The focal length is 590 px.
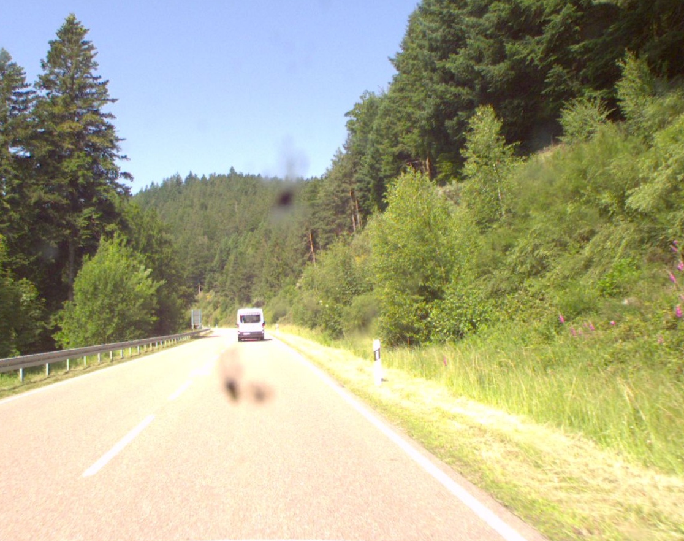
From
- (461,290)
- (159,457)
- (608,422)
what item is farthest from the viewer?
(461,290)

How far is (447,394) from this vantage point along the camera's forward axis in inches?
485

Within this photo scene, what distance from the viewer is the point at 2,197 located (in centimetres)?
4070

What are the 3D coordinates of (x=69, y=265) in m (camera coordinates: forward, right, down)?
(48.06, -23.50, -0.45)

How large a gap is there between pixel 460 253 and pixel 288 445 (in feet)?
50.3

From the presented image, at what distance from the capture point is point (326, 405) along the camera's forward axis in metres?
10.5

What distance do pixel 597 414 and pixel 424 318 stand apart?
12853mm

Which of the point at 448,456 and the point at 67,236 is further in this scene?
the point at 67,236

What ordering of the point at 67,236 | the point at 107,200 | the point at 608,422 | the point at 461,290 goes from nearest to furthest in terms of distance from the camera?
the point at 608,422 → the point at 461,290 → the point at 67,236 → the point at 107,200

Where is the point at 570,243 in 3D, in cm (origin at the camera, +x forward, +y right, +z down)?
(1690, 581, -64)

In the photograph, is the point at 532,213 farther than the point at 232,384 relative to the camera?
Yes

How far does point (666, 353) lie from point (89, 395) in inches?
426

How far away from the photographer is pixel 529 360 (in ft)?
44.4

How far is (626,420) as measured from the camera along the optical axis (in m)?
8.17

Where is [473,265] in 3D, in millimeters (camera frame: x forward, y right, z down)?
(21295, 4268, -92)

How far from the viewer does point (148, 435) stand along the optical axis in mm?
7644

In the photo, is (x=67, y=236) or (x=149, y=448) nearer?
(x=149, y=448)

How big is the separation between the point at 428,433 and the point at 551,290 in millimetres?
8168

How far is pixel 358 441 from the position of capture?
7468 mm

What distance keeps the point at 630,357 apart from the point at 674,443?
440 centimetres

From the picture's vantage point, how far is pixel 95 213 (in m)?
47.4

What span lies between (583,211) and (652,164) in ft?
8.57

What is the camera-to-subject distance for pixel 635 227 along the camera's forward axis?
15.8 meters
